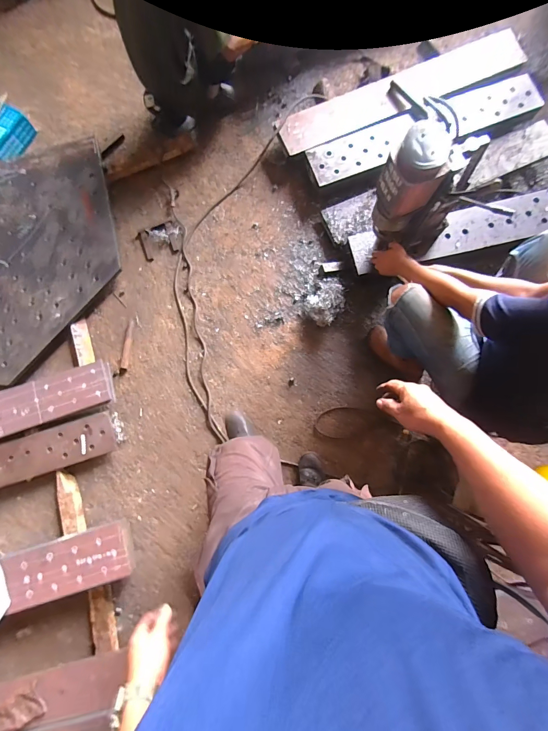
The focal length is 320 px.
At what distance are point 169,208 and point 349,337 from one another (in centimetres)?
103.7

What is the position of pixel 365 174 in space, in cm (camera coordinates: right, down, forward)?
(40.9, -85.7, 142.7)

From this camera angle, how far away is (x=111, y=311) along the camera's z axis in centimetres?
146.5

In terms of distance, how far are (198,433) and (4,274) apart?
1124 millimetres

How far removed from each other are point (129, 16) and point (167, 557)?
2.075m

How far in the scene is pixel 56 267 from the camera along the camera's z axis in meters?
1.422

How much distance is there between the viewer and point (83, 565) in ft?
3.871

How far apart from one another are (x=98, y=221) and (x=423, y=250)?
4.746 feet

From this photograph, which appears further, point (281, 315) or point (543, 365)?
point (281, 315)

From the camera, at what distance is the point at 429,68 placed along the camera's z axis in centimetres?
148.0

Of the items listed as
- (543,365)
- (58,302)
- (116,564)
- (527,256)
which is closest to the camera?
(543,365)

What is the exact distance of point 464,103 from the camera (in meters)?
1.420

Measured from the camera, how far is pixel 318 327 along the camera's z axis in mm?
1429

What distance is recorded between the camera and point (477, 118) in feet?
4.561

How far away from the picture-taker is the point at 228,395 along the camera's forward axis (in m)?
1.412

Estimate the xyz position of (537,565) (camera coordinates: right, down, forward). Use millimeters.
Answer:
(272, 207, 329)

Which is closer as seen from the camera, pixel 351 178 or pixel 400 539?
pixel 400 539

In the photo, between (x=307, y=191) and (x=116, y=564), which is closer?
(x=116, y=564)

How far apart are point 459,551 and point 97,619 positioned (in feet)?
4.849

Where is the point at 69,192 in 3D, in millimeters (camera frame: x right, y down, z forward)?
(-939, -793, 1457)

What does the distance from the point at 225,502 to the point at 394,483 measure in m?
0.896

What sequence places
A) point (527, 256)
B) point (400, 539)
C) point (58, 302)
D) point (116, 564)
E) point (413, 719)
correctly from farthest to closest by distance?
point (58, 302), point (116, 564), point (527, 256), point (400, 539), point (413, 719)

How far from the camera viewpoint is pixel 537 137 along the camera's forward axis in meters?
1.380
